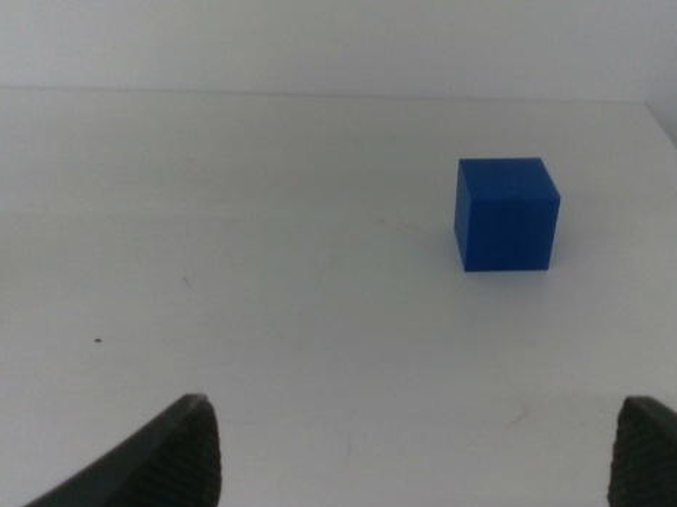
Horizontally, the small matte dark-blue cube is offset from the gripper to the right.
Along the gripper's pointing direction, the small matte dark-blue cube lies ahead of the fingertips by 26 centimeters.
